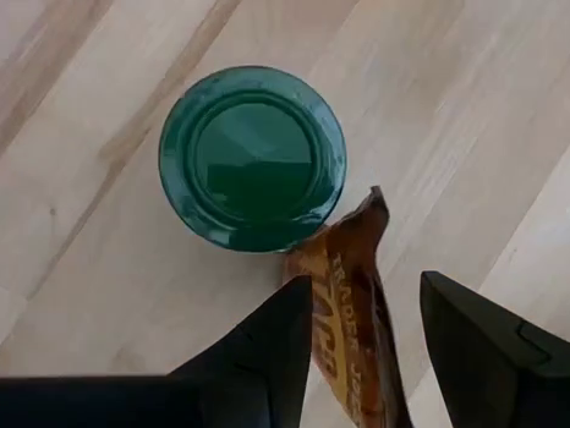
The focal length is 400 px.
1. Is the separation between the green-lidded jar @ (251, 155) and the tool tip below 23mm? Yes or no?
no
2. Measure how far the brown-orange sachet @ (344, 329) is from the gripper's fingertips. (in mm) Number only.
13
